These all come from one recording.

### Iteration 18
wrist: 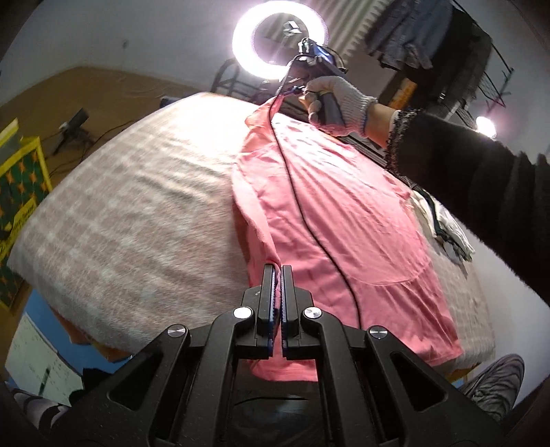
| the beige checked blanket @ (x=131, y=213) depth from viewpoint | 18.9 centimetres |
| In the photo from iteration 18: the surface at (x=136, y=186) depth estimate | 21.4 centimetres |

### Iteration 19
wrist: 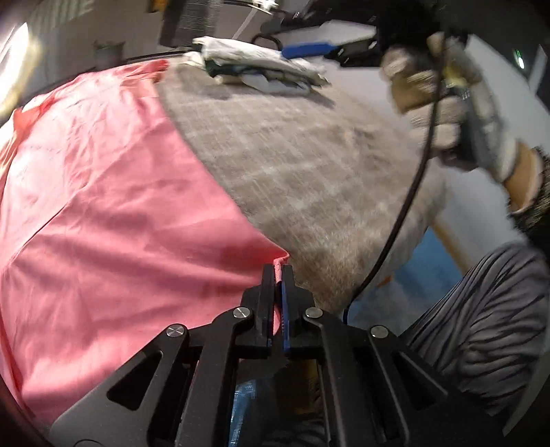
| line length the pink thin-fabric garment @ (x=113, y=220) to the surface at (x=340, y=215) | 17.7 centimetres |
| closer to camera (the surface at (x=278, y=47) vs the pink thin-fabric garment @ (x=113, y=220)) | The pink thin-fabric garment @ (x=113, y=220) |
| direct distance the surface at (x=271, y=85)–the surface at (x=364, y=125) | 19.2 centimetres |
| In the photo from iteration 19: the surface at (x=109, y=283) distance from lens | 9.3 centimetres |

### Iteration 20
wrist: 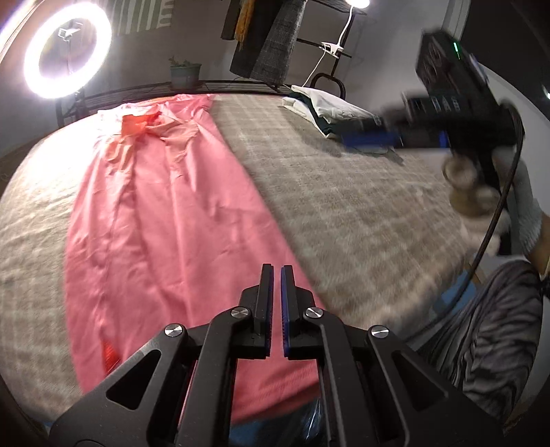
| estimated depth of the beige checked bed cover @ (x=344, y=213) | 27.7 centimetres |
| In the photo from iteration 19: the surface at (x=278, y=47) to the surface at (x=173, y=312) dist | 117.9 centimetres |

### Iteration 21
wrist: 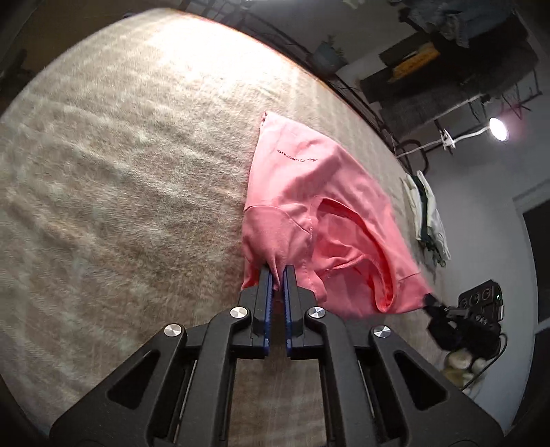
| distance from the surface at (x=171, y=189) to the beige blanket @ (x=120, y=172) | 4.4 centimetres |
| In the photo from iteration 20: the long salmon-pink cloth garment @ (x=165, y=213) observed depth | 21.4 centimetres |
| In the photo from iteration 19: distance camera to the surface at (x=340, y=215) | 17.5 centimetres |
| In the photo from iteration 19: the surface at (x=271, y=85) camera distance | 31.5 centimetres |
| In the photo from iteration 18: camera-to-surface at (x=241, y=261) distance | 20.5 centimetres |
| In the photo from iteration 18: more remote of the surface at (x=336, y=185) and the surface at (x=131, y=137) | The surface at (x=336, y=185) |
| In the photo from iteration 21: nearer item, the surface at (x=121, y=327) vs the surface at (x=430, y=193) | The surface at (x=121, y=327) |
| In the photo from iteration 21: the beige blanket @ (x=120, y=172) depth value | 12.4 centimetres |
